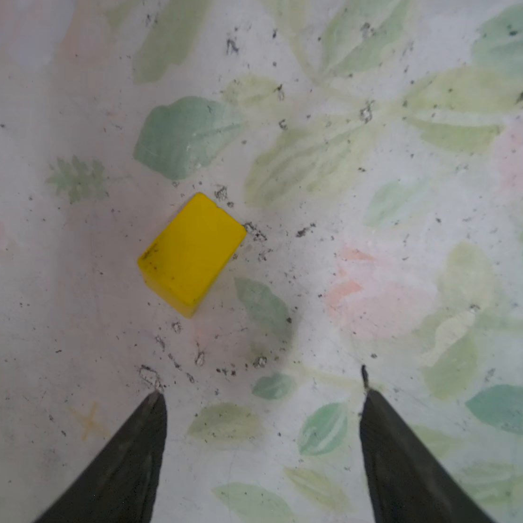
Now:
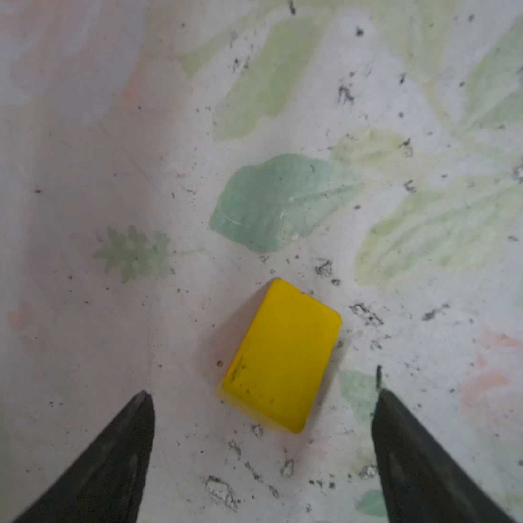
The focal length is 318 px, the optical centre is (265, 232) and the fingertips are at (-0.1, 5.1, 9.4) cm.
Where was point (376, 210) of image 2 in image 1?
[258, 144]
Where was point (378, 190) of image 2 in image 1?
[259, 128]
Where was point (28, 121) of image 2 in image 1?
out of view
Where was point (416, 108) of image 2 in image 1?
[286, 58]
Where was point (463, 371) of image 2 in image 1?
[328, 279]
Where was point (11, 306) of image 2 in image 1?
out of view
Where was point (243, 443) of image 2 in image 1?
[166, 338]
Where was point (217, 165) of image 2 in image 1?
[137, 105]
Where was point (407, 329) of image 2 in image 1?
[285, 244]
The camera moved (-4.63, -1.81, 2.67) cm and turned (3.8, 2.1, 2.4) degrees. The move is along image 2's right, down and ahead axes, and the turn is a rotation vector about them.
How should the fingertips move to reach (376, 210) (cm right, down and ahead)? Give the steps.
Same point in image 1: (258, 144)
Lens distortion: small
With the camera's turn undone = (258, 144) rotated by (-3.8, -2.1, -2.4) degrees = (243, 167)
Shift in x = 243 - 376 = -133 px
Pixels from centre = 243 - 265 = -22 px
Depth = (focal length · move right - pixels from centre · move ahead) / shift = (318 · (-4.63) - (-22) · 2.67) / (-133) = (-1472.34 - (-58.74)) / (-133) = -1413.6 / (-133) = 10.6 cm
Right of the camera = (x - centre x) · depth / focal length = (376 - 265) · 10.6 / 318 = 3.7 cm
Down from the camera = (y - centre y) · depth / focal length = (210 - 232) · 10.6 / 318 = -0.7 cm
Offset = (right, down, depth) - fingertips = (3.7, -0.7, 10.6) - (-0.1, 5.1, 9.4) = (3.8, -5.8, 1.2) cm
Between the fingers? no
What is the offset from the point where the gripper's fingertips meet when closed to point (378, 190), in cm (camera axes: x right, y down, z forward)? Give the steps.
Same point in image 1: (259, 128)
Lens distortion: small
With the camera's turn undone = (259, 128) rotated by (-3.8, -2.1, -2.4) degrees = (244, 151)
Shift in x = 244 - 378 = -134 px
Pixels from centre = 244 - 265 = -21 px
Depth = (focal length · move right - pixels from centre · move ahead) / shift = (318 · (-4.63) - (-21) · 2.67) / (-134) = (-1472.34 - (-56.07)) / (-134) = -1416.27 / (-134) = 10.6 cm
Right of the camera = (x - centre x) · depth / focal length = (378 - 265) · 10.6 / 318 = 3.8 cm
Down from the camera = (y - centre y) · depth / focal length = (190 - 232) · 10.6 / 318 = -1.4 cm
Offset = (right, down, depth) - fingertips = (3.8, -1.4, 10.6) - (-0.1, 5.1, 9.4) = (3.9, -6.5, 1.2) cm
Between the fingers? no
